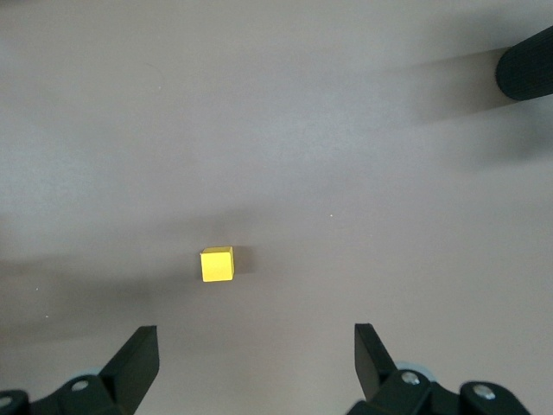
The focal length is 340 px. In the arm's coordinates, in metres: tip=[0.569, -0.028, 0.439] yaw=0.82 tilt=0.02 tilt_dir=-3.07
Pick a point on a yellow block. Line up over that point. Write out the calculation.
Yellow block: at (218, 261)
Going straight down, the gripper lands at: (273, 216)
Error right in the picture ≈ -0.092 m
Error up in the picture ≈ -0.070 m
Picture right, in the arm's axes = (cos(yaw), sin(yaw)) = (cos(0.82), sin(0.82)) = (0.682, 0.731)
Picture up, in the arm's axes = (-sin(yaw), cos(yaw)) = (-0.731, 0.682)
Move = error right × picture right + error up × picture up = -0.092 × (0.682, 0.731) + (-0.070) × (-0.731, 0.682) = (-0.012, -0.115) m
Goal = tip + move = (0.569, -0.028) + (-0.012, -0.115) = (0.557, -0.143) m
Distance to move = √((-0.012)² + (-0.115)²) = 0.116 m
Lined up before moving (within 0.02 m)? 0.116 ≥ 0.02, so no
